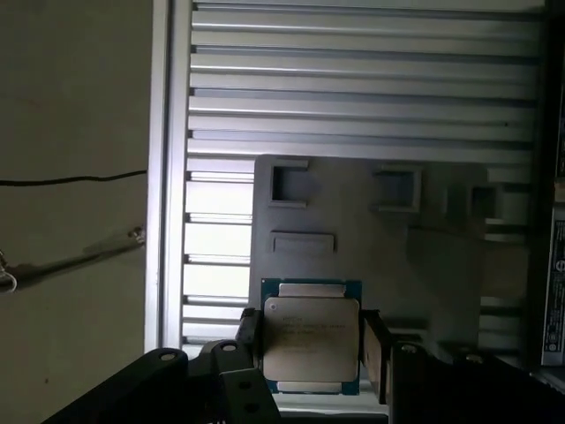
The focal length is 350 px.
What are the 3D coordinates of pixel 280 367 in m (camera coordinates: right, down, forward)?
(-0.001, 0.068, 0.155)

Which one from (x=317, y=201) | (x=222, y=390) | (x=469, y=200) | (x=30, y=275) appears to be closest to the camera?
(x=222, y=390)

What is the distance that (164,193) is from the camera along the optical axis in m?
0.333

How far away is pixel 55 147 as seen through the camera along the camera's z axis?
114.8 cm

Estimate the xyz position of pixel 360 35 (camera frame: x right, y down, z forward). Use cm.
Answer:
(7.2, -16.8, 32.3)

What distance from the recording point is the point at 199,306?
0.335 m

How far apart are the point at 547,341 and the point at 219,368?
0.336 m

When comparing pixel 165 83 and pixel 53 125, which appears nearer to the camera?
pixel 165 83

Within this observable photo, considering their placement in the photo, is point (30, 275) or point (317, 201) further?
point (30, 275)

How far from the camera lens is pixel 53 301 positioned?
46.07 inches

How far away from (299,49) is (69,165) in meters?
1.099

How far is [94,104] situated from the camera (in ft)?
3.749

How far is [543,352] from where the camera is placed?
1.017ft

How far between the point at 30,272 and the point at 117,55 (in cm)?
93.8

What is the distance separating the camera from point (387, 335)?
0.134 metres

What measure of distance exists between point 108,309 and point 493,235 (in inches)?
46.93

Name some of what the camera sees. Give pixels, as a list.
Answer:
- thin dark cable (53, 182)

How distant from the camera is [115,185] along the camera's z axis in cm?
115.0
